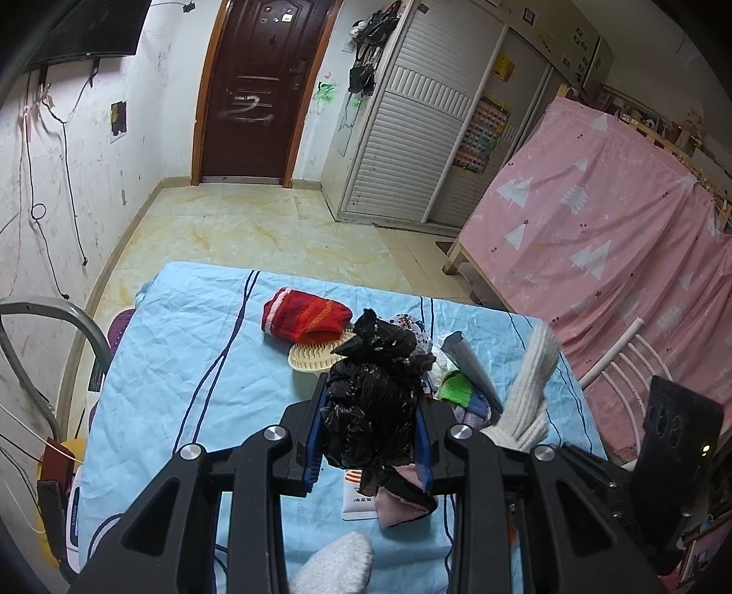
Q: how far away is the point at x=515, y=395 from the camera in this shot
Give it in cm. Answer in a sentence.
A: The depth of the point at x=515, y=395 is 16.4 centimeters.
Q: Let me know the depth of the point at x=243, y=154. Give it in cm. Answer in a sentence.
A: The image puts the point at x=243, y=154 at a depth of 193.1 centimeters.
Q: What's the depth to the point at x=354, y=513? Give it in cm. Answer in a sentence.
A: From where the picture was taken, the point at x=354, y=513 is about 16.2 centimeters away.
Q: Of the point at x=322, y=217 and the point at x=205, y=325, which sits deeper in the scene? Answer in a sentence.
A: Between the point at x=322, y=217 and the point at x=205, y=325, the greater distance from the camera belongs to the point at x=322, y=217.
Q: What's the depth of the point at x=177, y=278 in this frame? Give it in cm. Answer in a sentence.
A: From the viewpoint of this photo, the point at x=177, y=278 is 25.9 centimeters away.
